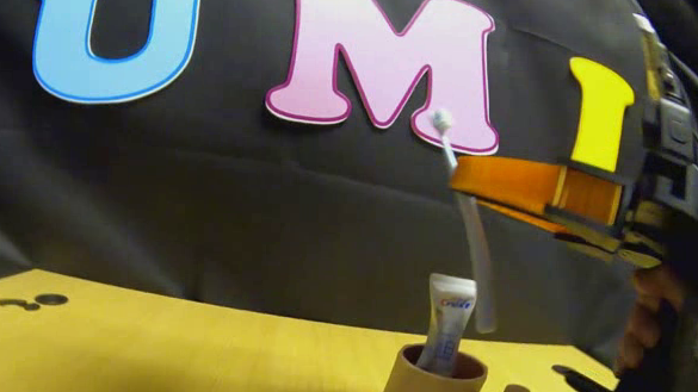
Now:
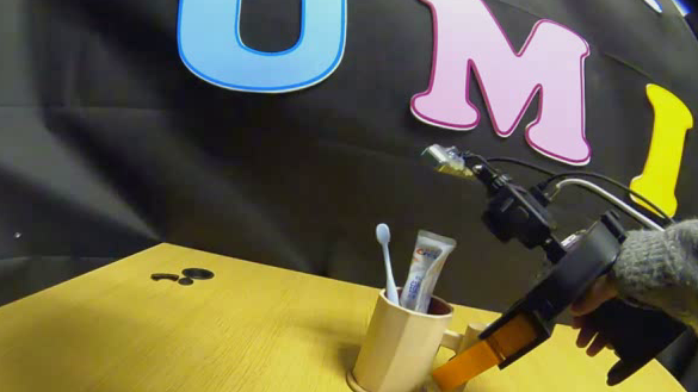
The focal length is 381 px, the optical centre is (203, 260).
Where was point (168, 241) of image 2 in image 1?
[39, 267]
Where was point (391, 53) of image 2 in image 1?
[250, 47]
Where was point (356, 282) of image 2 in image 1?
[229, 306]
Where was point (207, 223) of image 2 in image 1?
[71, 246]
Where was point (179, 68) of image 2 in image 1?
[34, 84]
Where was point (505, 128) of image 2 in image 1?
[384, 117]
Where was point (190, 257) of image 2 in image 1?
[52, 283]
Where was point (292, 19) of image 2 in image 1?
[142, 22]
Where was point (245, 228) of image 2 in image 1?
[108, 249]
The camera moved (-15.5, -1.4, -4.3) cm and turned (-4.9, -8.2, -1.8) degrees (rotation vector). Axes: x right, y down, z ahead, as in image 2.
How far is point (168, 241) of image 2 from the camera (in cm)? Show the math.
In image 1: (39, 267)
Lens distortion: too large to triangulate
Depth by eye ≈ 80.8 cm
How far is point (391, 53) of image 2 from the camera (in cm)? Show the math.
In image 1: (250, 47)
Lens distortion: too large to triangulate
Depth by eye ≈ 46.8 cm
